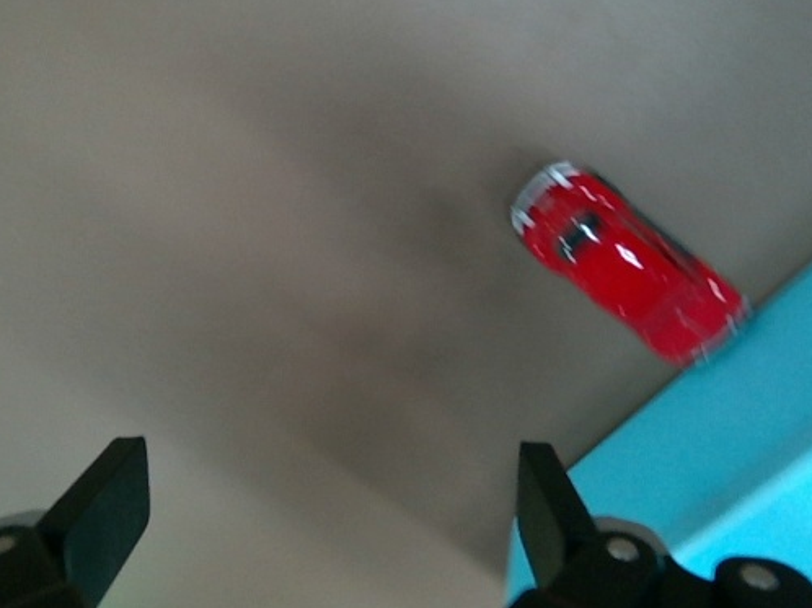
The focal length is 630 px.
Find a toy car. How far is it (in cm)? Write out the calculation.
Location: (574, 220)
Edge pixels: (527, 183), (721, 344)
Apparent size = sqrt((721 - 527)**2 + (344 - 183)**2) = 252 px
Real size ~ 11.8 cm
Depth = focal length * real size / apparent size = 630 * 11.8 / 252 = 29.5 cm
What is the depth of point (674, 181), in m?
0.29
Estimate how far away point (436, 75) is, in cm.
28.9
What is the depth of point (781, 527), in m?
0.33
